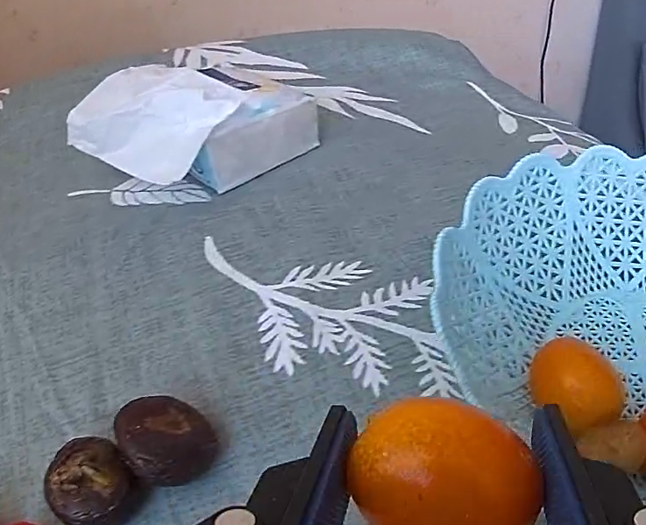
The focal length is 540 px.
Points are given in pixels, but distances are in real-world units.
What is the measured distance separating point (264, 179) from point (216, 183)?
1.29 inches

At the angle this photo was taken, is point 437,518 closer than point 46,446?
Yes

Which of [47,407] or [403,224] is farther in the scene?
[403,224]

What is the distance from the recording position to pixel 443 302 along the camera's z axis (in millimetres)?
201

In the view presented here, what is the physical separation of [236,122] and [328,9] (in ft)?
2.858

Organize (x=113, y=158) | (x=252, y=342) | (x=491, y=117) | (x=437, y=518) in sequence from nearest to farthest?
(x=437, y=518)
(x=252, y=342)
(x=113, y=158)
(x=491, y=117)

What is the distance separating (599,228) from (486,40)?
3.754 feet

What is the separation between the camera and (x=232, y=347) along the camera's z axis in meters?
0.250

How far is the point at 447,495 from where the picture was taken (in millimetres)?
91

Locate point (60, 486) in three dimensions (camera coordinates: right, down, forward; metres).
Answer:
(-0.103, 0.080, 0.174)

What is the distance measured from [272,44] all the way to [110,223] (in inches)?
10.89

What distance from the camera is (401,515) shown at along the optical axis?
0.095 m

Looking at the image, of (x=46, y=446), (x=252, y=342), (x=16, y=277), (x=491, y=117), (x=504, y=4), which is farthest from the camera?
(x=504, y=4)

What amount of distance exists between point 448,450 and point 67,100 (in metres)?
0.472

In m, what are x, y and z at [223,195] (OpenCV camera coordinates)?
(-0.065, -0.042, 0.343)

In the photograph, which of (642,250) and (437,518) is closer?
(437,518)

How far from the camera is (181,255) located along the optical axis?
0.300 meters

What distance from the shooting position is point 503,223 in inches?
9.88

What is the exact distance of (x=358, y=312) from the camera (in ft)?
0.864

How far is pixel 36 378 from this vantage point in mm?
238

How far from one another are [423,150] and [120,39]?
833mm

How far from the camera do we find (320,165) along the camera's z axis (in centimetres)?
36.6

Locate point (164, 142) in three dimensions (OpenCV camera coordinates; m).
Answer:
(-0.101, -0.074, 0.322)
